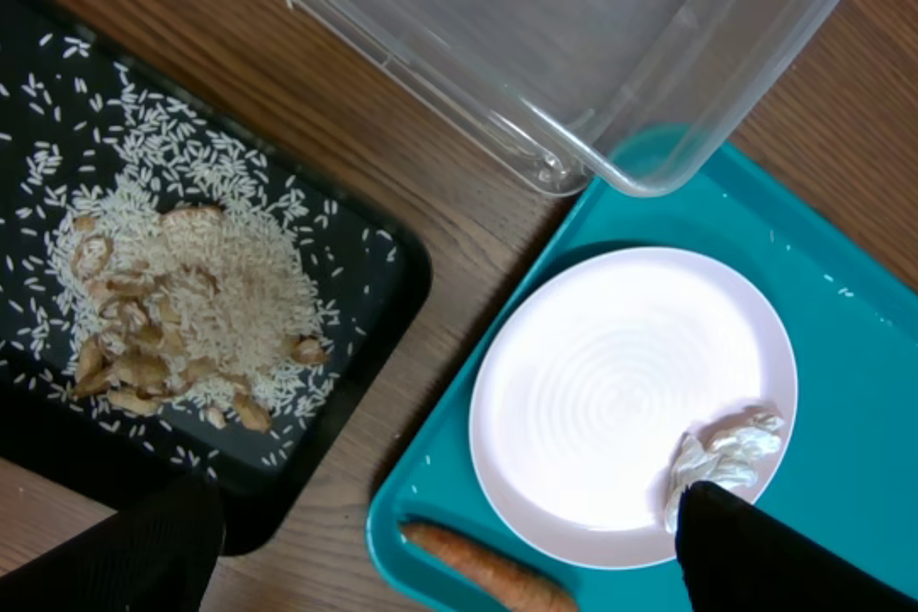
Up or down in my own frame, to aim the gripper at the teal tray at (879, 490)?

Down.

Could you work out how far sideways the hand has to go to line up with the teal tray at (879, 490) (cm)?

27.6 cm right.

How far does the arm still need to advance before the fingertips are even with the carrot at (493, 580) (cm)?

14.2 cm.

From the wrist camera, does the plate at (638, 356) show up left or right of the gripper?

Right.

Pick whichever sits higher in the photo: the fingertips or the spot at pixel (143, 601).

The fingertips.

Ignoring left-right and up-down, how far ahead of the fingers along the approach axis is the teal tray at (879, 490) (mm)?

195 mm.

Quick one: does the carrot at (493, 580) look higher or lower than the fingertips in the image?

Lower.

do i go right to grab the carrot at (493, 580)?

Yes.

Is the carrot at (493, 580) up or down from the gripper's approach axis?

Down.

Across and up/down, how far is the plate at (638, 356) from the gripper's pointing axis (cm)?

10.4 cm right; 8.7 cm down.

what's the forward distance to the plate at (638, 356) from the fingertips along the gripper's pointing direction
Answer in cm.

19.3 cm.

